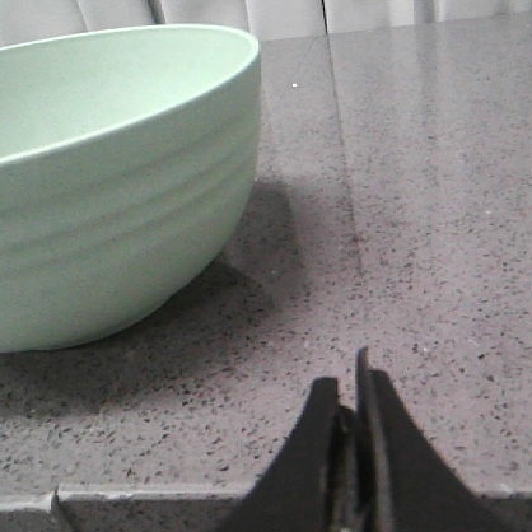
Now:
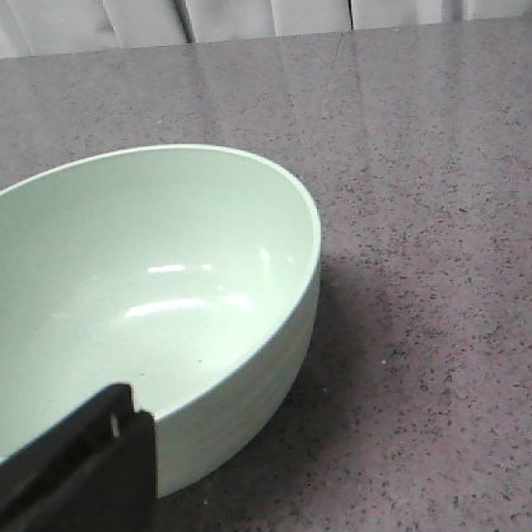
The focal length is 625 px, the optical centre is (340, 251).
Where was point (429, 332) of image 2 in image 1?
[392, 223]
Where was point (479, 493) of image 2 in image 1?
[442, 340]
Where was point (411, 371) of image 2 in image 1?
[370, 252]
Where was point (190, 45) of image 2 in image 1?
hidden
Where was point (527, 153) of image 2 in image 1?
[498, 97]
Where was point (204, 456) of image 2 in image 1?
[110, 255]
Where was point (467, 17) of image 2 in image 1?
[439, 19]
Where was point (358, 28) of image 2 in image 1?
[332, 32]
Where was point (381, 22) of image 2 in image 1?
[354, 25]
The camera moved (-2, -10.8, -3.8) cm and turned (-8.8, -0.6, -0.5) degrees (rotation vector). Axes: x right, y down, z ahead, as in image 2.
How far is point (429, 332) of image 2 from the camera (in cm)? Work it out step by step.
Match in image 1: (392, 223)
Lens distortion: small
Corrected for the turn = (392, 223) rotated by (8.8, 0.6, 0.5) degrees = (400, 126)
Parallax in y = 126 − 332 = -206 px
Pixels from centre = 126 − 251 = -125 px
Depth = (focal length × move down − pixels from centre × move ahead) / parallax = (625 × (-10.8) − (-125) × (-3.8)) / (-206) = (-6750 − 475) / (-206) = -7225 / (-206) = 35.1 cm
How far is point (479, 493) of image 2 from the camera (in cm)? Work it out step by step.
Match in image 1: (442, 340)
Lens distortion: small
Corrected for the turn = (442, 340) rotated by (8.8, 0.6, 0.5) degrees = (447, 244)
Parallax in y = 244 − 493 = -249 px
Pixels from centre = 244 − 251 = -7 px
Depth = (focal length × move down − pixels from centre × move ahead) / parallax = (625 × (-10.8) − (-7) × (-3.8)) / (-249) = (-6750 − 26.6) / (-249) = -6776.6 / (-249) = 27.2 cm
